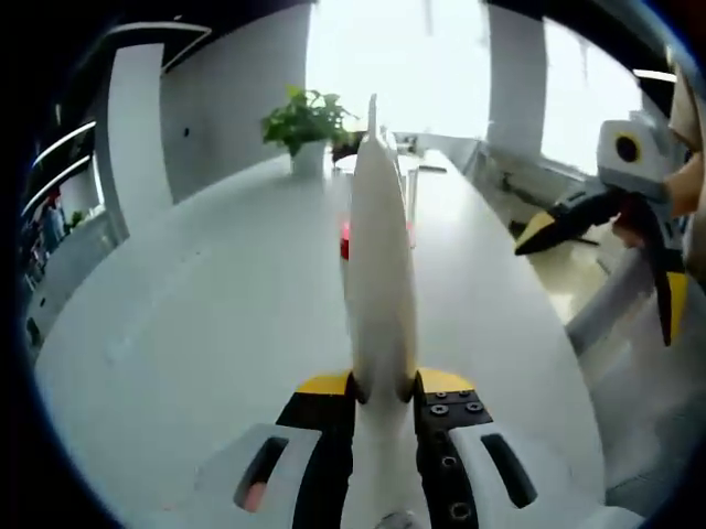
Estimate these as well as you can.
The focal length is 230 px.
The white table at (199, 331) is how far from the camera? 21.3 cm
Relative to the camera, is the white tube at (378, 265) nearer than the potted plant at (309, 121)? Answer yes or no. Yes
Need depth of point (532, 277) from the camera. 29.8 cm
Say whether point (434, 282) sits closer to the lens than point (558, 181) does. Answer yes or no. Yes
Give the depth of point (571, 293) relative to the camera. 136.2 cm
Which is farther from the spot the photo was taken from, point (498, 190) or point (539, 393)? Point (498, 190)
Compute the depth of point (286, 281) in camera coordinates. 29.1 cm
